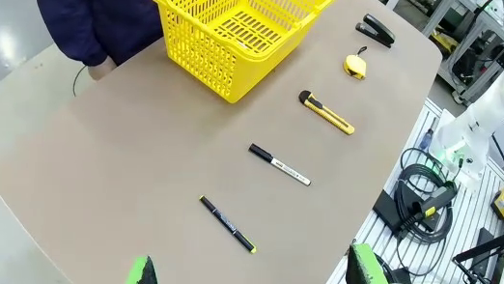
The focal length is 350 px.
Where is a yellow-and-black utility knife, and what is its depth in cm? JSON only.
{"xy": [325, 112], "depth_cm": 74.5}
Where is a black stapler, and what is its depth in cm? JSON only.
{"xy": [376, 29], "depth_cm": 90.2}
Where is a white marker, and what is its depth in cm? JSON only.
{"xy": [279, 164], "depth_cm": 66.9}
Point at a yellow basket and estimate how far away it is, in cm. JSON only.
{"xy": [244, 14], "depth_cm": 85.8}
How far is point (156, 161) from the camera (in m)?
0.63
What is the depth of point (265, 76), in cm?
77.0
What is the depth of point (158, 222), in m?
0.58
